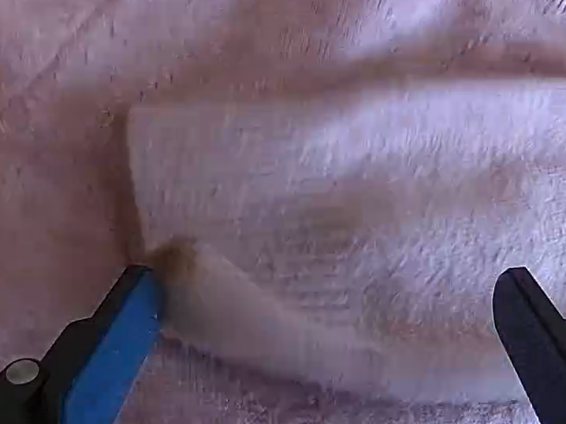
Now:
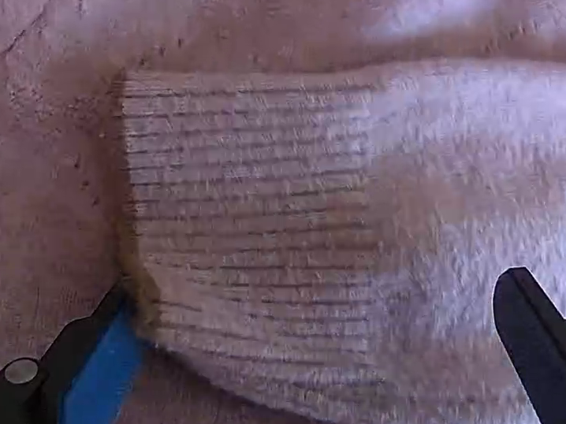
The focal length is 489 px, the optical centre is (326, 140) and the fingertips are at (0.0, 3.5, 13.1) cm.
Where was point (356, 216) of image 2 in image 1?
[331, 217]
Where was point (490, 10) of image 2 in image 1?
[443, 30]
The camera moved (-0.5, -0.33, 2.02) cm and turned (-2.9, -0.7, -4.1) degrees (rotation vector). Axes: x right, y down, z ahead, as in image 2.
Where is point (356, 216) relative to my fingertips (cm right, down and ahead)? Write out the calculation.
In image 1: (331, 217)
Lens distortion: small
With the camera's turn undone = (331, 217) rotated by (2.9, 0.7, 4.1) degrees = (332, 192)
Disparity in x = 332 - 356 = -24 px
Pixels from centre = 332 - 326 = 6 px
Depth = (focal length × move right - pixels from centre × move ahead) / disparity = (489 × (-0.5) - 6 × 2.02) / (-24) = (-244.5 - 12.12) / (-24) = -256.62 / (-24) = 10.7 cm
Right of the camera = (x - centre x) × depth / focal length = (356 - 326) × 10.7 / 489 = 0.7 cm
Down from the camera = (y - centre y) × depth / focal length = (216 - 140) × 10.7 / 489 = 1.7 cm
From the fingertips = (right, down, depth) - fingertips = (0.7, 1.7, 10.7) - (0.0, 3.5, 13.1) = (0.7, -1.8, -2.4) cm
Would closing now pinch that exact spot? no
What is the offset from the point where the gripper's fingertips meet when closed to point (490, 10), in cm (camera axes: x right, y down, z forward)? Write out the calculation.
In image 1: (443, 30)
Lens distortion: too large to triangulate
Estimated depth ≈ 13.7 cm
Right of the camera ≈ 4.9 cm
Down from the camera ≈ -3.9 cm
From the fingertips = (right, down, depth) - fingertips = (4.9, -3.9, 13.7) - (0.0, 3.5, 13.1) = (4.9, -7.4, 0.6) cm
Would closing now pinch that exact spot? no
